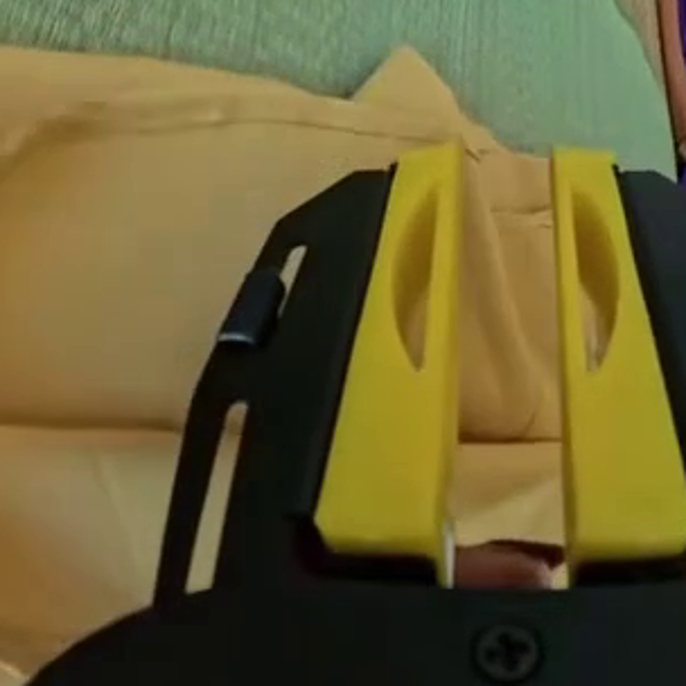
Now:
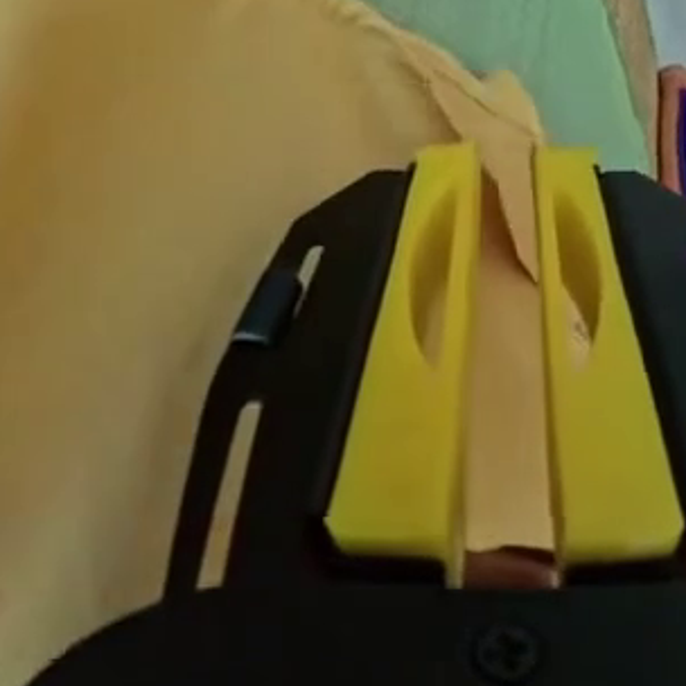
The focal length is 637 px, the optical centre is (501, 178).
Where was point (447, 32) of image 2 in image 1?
[321, 4]
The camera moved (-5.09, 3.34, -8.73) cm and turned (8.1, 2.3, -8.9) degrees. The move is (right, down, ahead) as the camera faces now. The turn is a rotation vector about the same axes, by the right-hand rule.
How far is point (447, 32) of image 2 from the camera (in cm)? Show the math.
Match in image 1: (321, 4)
Lens distortion: too large to triangulate
Depth ≈ 36.8 cm
